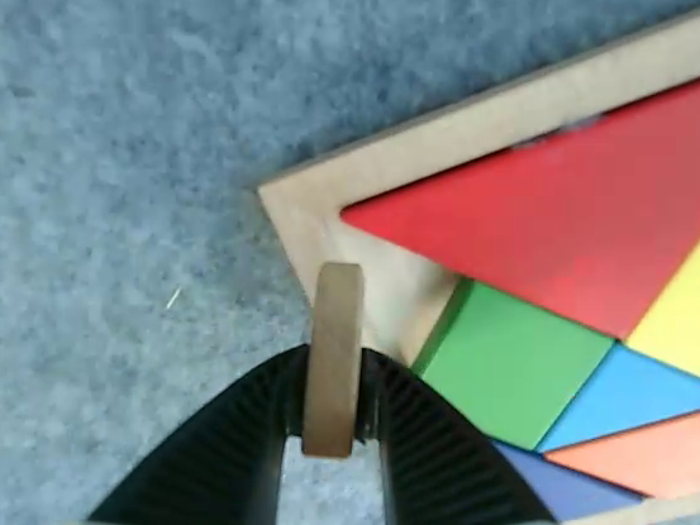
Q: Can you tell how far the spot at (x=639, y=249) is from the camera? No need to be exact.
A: 11 cm
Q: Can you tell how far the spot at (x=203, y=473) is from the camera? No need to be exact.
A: 9 cm
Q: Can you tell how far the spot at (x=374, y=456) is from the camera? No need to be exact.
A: 15 cm
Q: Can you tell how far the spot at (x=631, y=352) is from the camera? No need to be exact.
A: 13 cm
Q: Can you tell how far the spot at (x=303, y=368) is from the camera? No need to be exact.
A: 11 cm
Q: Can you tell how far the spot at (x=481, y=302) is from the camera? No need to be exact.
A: 12 cm
